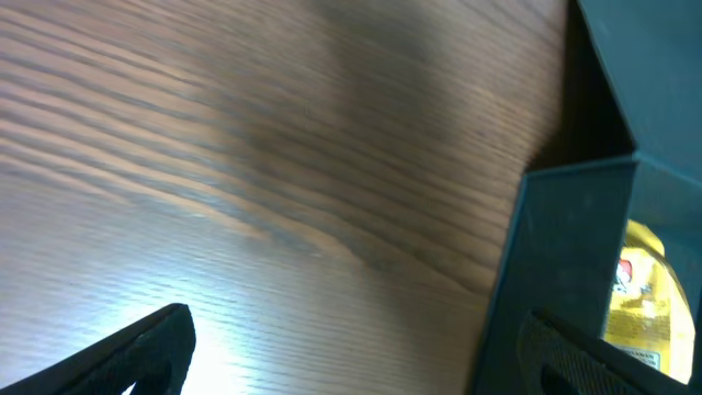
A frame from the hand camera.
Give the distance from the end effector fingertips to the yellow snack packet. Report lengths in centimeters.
~21.1 centimeters
